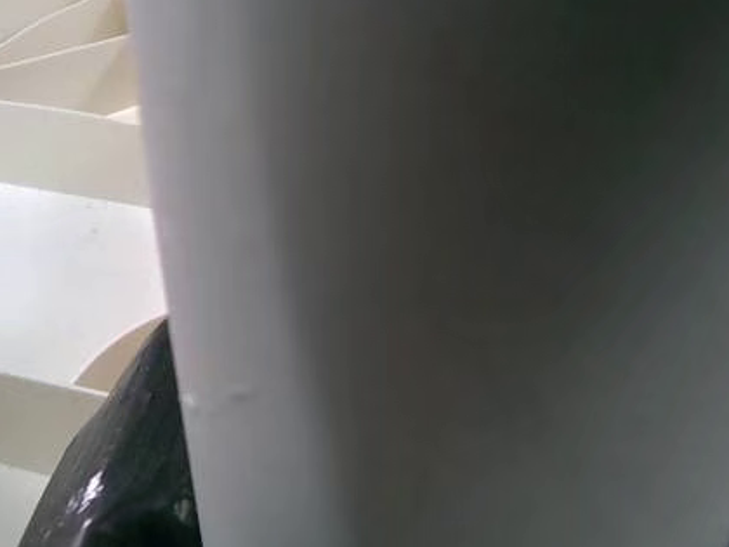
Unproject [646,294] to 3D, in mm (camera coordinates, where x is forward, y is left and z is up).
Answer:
(51, -20, -1)

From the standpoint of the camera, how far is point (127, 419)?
0.203 ft

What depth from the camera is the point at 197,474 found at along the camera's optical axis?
6.1 centimetres

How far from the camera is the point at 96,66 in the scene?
28.1 cm

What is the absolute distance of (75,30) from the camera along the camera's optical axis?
1.017ft

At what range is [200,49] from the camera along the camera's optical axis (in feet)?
0.16

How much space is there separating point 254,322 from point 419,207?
17 mm

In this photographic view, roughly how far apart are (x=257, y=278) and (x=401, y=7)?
0.076ft

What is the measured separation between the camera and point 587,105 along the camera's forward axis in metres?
0.04

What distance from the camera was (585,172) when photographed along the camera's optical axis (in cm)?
4.7

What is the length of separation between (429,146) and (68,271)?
0.18m

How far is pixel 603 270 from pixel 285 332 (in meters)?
0.02

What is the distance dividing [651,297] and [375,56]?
0.03 metres

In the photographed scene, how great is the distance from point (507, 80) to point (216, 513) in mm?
43

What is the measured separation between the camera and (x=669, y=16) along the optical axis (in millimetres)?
43

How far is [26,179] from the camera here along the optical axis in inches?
9.47

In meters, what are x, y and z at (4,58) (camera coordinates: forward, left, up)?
(0.273, 0.147, 0.088)

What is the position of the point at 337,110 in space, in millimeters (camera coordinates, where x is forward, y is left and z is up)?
(48, 2, 11)
